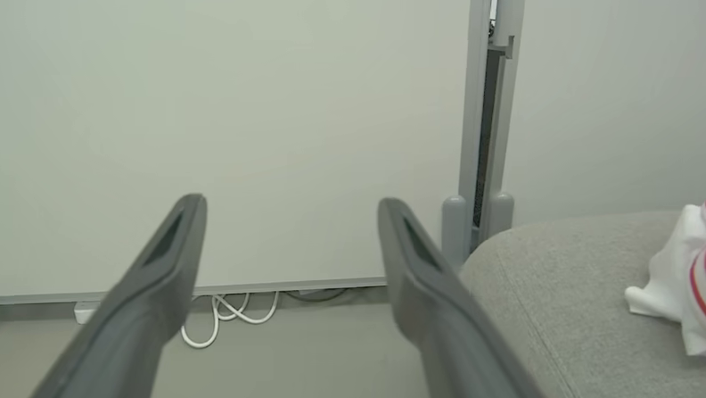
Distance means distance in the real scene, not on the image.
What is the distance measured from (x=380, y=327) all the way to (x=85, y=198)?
1.949 feet

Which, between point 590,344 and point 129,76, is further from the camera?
point 129,76

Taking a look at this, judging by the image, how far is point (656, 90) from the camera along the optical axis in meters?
0.727

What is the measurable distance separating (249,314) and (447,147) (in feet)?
1.649

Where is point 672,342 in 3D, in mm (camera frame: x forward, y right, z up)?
(315, 213, -96)

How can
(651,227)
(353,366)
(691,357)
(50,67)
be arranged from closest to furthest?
(691,357) < (651,227) < (50,67) < (353,366)

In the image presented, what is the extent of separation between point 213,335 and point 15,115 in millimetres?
525

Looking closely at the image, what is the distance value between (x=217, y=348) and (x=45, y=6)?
63.9 cm

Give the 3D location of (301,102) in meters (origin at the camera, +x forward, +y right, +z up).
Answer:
(0.687, -0.083, 0.154)

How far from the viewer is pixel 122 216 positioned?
0.747 m

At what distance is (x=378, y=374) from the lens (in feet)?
2.442

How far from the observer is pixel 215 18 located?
0.619 metres

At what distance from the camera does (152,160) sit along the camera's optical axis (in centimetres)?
70.6

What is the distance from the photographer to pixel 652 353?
0.310m

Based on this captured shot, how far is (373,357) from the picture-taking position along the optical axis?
2.558 feet

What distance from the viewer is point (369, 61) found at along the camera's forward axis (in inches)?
26.38

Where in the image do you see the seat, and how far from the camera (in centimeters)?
(585,343), 33.4 centimeters

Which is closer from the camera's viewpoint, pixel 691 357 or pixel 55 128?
pixel 691 357
